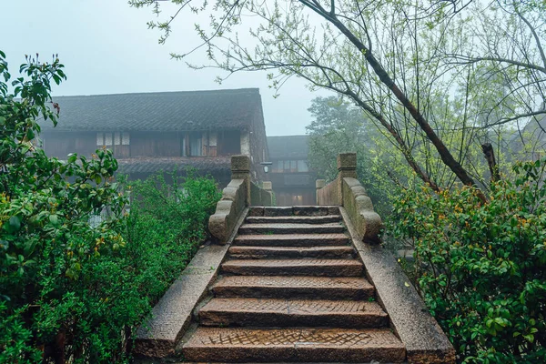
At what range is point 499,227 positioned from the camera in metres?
2.81

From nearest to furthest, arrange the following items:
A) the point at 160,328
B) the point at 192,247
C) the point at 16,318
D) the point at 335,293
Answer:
the point at 16,318 < the point at 160,328 < the point at 335,293 < the point at 192,247

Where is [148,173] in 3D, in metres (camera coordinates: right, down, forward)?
(-6.25, -0.44, 16.72)

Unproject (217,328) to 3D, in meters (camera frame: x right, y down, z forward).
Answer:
(-0.60, 1.58, 3.56)

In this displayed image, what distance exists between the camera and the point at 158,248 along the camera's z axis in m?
3.60

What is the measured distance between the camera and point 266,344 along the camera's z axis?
3162mm

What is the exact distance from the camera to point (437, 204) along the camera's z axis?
3586 millimetres

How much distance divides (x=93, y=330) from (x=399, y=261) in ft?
11.6

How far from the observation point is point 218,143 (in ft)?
58.9

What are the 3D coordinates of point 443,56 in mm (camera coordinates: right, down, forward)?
(2897, -2124, 5637)

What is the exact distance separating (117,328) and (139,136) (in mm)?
16829

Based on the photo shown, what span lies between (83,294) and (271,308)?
2011 mm

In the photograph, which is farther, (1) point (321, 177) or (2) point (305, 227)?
(1) point (321, 177)

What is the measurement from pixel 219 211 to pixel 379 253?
2.57 m

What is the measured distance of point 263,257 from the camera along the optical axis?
5.07 m

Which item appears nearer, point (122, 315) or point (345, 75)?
point (122, 315)

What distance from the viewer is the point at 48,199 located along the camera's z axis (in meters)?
2.05

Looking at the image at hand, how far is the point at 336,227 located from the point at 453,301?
8.67ft

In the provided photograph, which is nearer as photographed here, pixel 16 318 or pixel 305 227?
pixel 16 318

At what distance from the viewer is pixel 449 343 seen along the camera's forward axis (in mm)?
2951

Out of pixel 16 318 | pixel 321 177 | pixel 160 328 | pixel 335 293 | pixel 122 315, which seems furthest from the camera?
pixel 321 177

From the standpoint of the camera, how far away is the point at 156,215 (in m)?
5.20

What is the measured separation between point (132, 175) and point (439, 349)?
16607 mm
